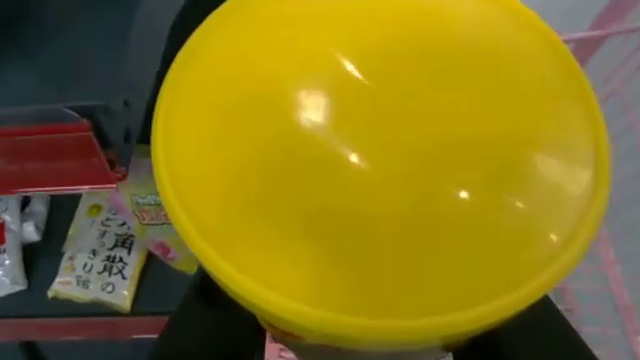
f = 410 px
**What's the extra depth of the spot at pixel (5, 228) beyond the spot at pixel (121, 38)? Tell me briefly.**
The gap is 0.391 m.

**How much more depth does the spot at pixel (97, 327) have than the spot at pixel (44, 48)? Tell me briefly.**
0.365 m, approximately.

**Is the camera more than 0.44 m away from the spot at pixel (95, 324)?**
yes

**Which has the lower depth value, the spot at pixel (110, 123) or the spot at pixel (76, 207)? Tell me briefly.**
The nearer one is the spot at pixel (110, 123).

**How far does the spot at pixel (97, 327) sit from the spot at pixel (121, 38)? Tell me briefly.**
About 0.518 m apart.

